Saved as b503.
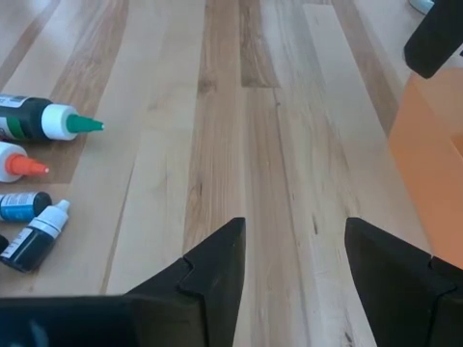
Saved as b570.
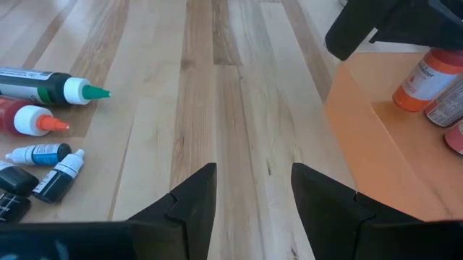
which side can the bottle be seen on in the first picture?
left
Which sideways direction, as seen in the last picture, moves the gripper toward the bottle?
left
